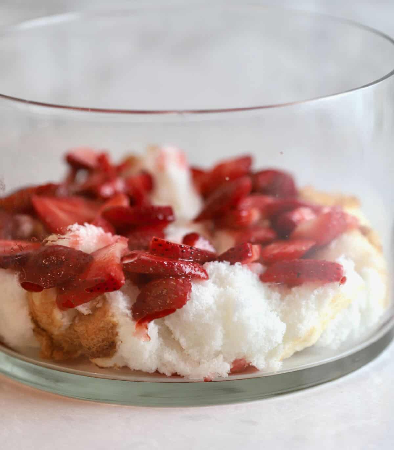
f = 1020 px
Q1. how long is the thing, the red strawberry slice seen at (303, 271)
No need to be exact.
A1. approx. 3 cm

